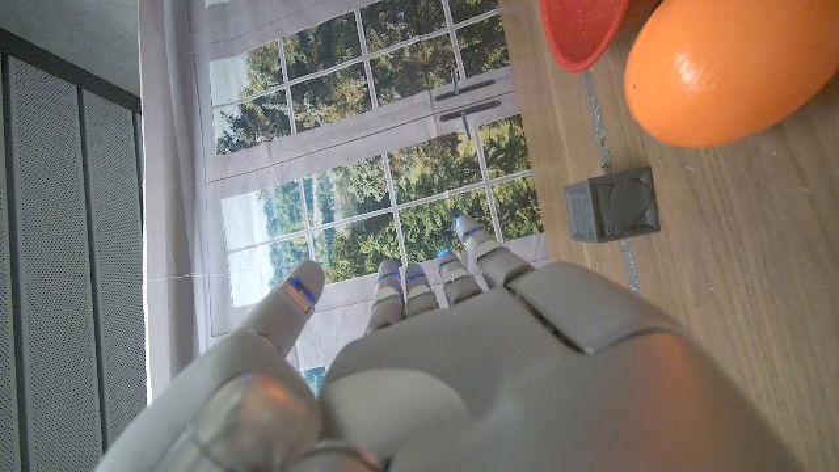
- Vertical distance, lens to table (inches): 7
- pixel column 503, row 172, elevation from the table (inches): 2
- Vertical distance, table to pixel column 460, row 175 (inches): 6
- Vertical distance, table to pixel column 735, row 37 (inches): 2
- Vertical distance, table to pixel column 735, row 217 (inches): 0
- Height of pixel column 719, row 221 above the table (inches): 0
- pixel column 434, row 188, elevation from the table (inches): 8
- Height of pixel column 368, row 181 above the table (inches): 13
